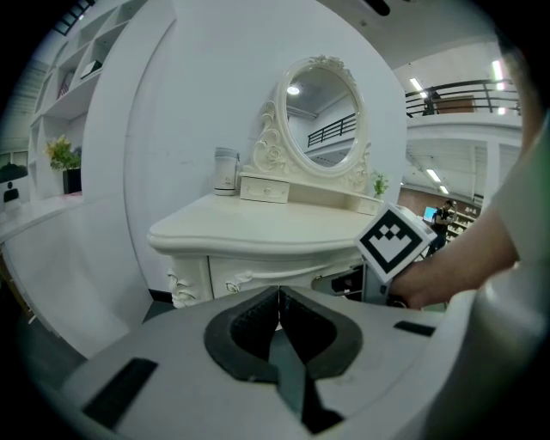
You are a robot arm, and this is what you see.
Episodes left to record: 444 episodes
(1) What is the distance between the camera and the small box drawer at column 265, row 187? Roughly is fine.
Solution: Estimated at 432 millimeters.
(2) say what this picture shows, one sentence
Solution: A wide-angle view over a gripper facing a cream vanity with an ornate mirror, with part of a person's arm at the right.
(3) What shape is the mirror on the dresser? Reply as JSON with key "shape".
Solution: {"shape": "oval"}
(4) Depth order question: does point column 345, row 168 come after point column 322, row 211 going away from the camera? (yes/no)
Solution: yes
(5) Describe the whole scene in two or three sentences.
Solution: A cream vanity with carved trim and a mirror stands against a white wall, with a lidded container on top. White shelves and a plant are on the left, and an upper level with dark railings is visible on the right. A gripper with black fingers fills the foreground, next to a black and white marker and someone's arm.
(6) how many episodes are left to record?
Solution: There are 444 episodes left to record.
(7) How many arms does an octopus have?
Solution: An octopus has eight arms.
(8) Let me know the depth of point column 201, row 170. Roughly is fine.
Solution: That's 493 millimeters.
(9) The jar at column 226, row 171 and the small box drawer at column 265, row 187: distance? Roughly is fine.
Solution: About 162 millimeters.
